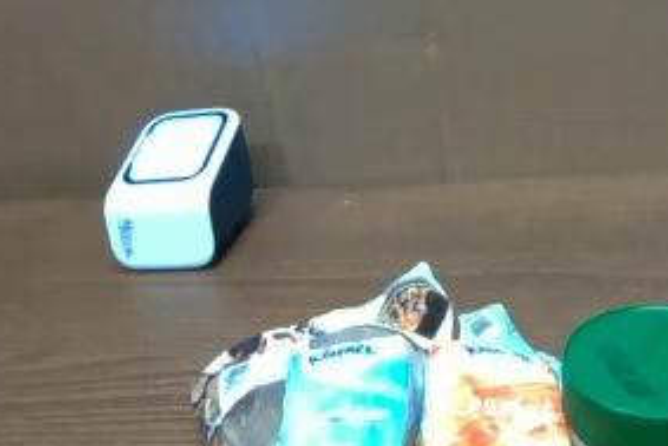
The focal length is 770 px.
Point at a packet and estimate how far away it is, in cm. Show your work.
Location: (496, 444)
Endpoints: (423, 421), (565, 421)
Apparent size = 565 - 423 = 142 px
True size: about 5.1 cm
Distance from the camera = focal length * true size / apparent size = 770 * 5.1 / 142 = 27.7 cm
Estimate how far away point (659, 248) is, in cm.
48.7
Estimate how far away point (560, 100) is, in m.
0.587
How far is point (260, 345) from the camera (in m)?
0.406
